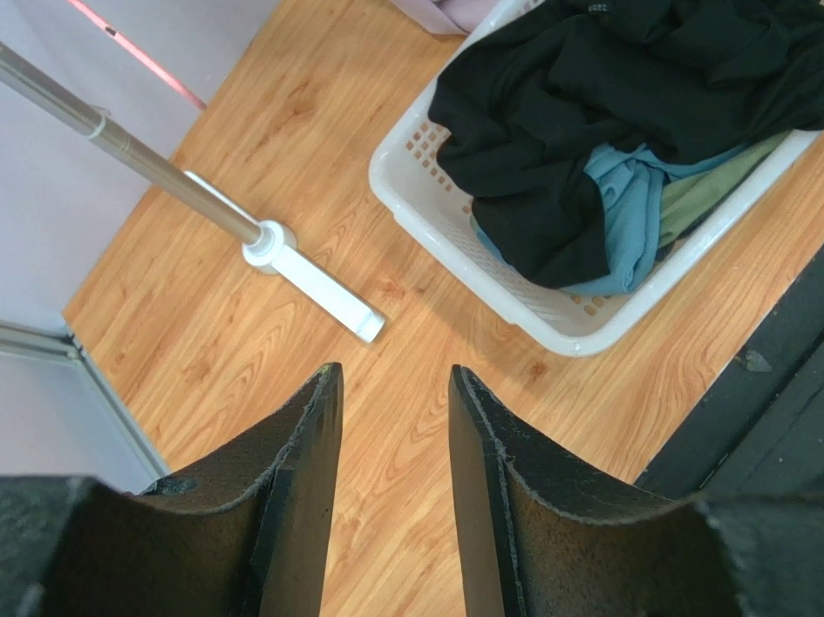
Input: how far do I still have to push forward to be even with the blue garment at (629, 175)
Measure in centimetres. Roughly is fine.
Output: Roughly 25 centimetres.
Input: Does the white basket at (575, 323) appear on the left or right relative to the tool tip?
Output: Right.
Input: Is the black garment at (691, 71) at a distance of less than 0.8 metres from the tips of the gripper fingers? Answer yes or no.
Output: Yes.
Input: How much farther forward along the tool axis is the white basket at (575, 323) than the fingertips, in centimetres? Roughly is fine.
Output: Roughly 18 centimetres.
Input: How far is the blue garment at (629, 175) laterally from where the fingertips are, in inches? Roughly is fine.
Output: Right 6 inches.
